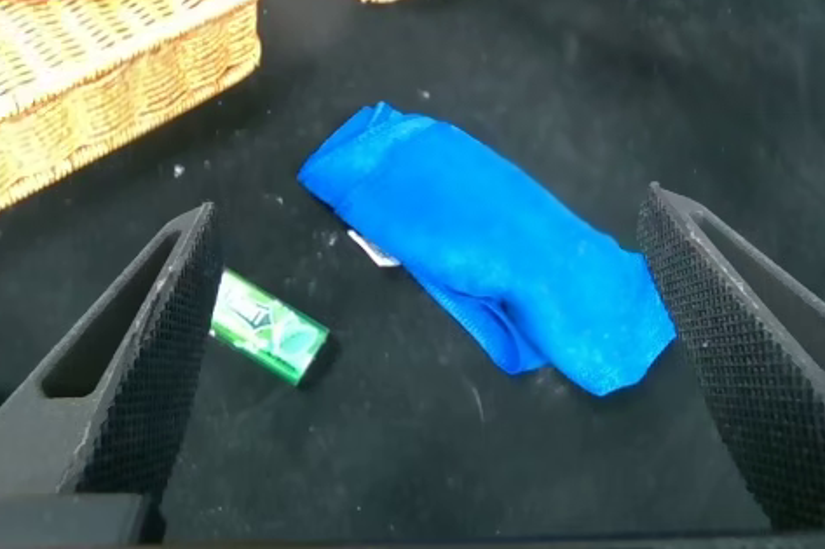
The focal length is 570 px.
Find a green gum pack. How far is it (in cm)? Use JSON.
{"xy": [265, 328], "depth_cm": 26.6}
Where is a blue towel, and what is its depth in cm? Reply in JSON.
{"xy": [501, 262], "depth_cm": 26.9}
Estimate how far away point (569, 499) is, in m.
0.28
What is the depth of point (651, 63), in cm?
41.9
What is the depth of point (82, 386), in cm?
7.8
